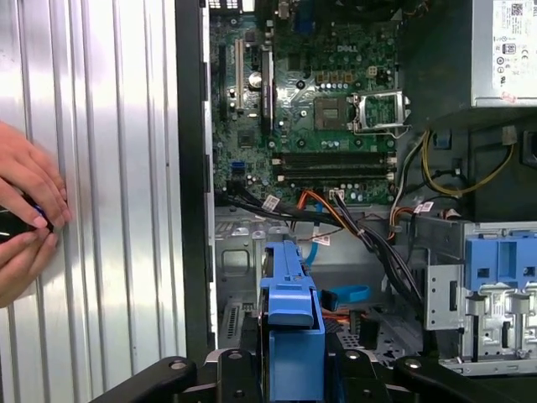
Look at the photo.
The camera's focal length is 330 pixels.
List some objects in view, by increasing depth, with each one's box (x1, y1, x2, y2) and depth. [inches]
1. blue metal drive bay: [465, 232, 537, 291]; 11.6 in
2. metal power supply: [400, 0, 537, 129]; 11.8 in
3. black cable bundle: [216, 184, 424, 321]; 13.7 in
4. green motherboard: [210, 15, 397, 204]; 16.9 in

